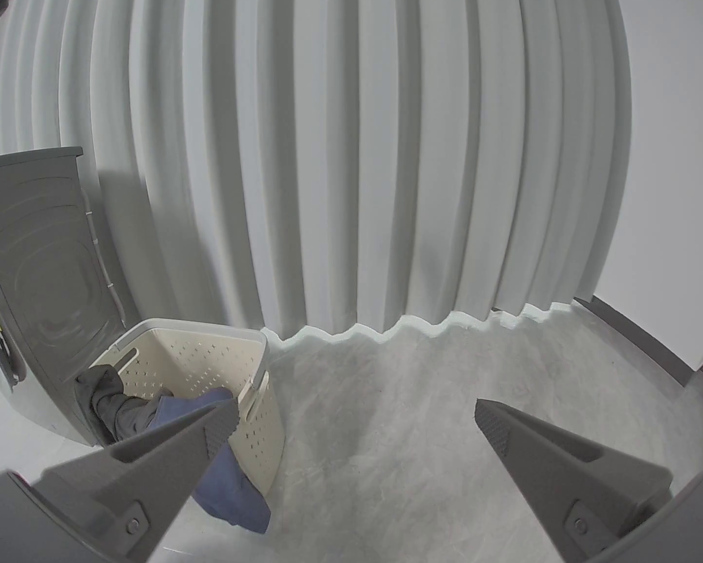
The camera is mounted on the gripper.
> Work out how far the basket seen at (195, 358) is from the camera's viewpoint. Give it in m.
That's 0.572 m.
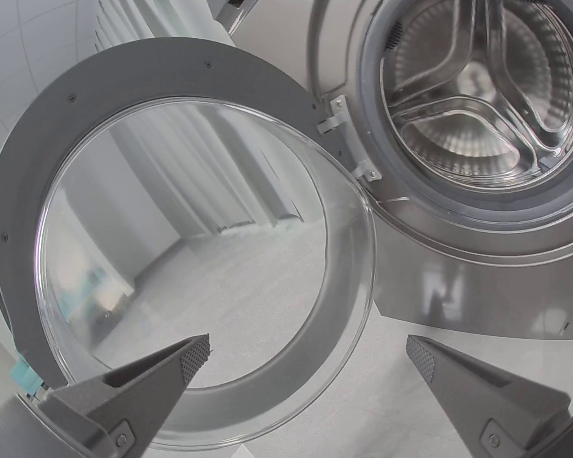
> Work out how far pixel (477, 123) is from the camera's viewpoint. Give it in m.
That's 0.326 m.
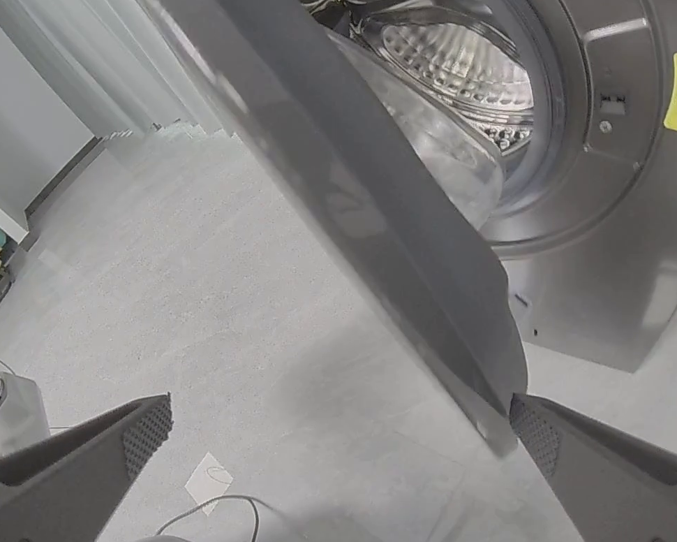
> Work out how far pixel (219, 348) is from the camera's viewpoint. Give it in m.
That's 0.877 m.
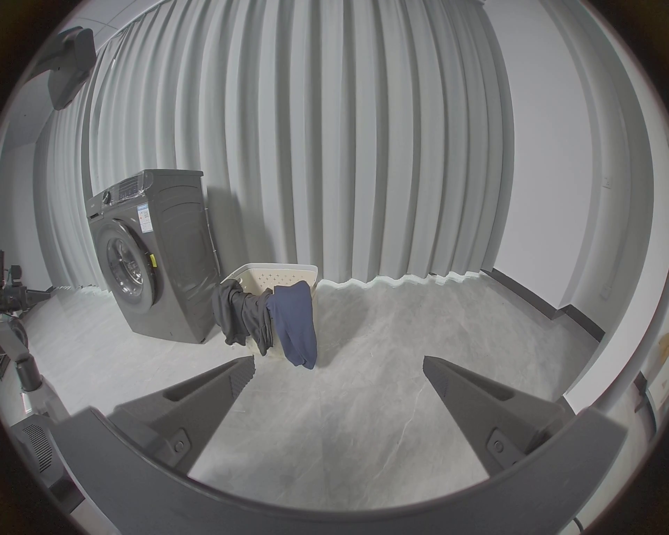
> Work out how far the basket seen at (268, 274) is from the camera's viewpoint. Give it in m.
That's 0.836 m.
